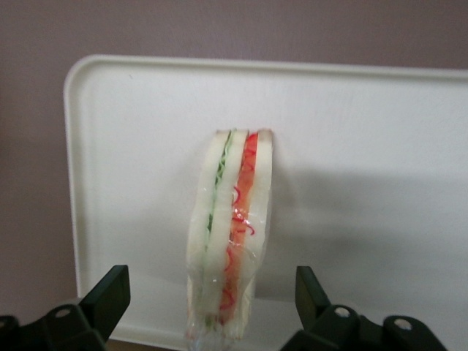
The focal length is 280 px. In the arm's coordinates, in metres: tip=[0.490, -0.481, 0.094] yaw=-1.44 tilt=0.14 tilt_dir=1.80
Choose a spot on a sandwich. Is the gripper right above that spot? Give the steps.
Sandwich: at (229, 235)
Where the gripper would land: (215, 270)
Error right in the picture ≈ 0.009 m
Error up in the picture ≈ 0.020 m
Picture right, in the arm's axes = (cos(yaw), sin(yaw)) = (cos(-1.44), sin(-1.44)) = (0.130, -0.991)
Picture up, in the arm's axes = (-sin(yaw), cos(yaw)) = (0.991, 0.130)
Move = error right · picture right + error up · picture up = 0.009 · (0.130, -0.991) + 0.020 · (0.991, 0.130) = (0.021, -0.006) m
Target = tip + move = (0.490, -0.481) + (0.021, -0.006) = (0.511, -0.487) m
Length of the move = √(0.021² + (-0.006)²) = 0.022 m
Lined up (within 0.02 m)? 0.022 ≥ 0.02, so no
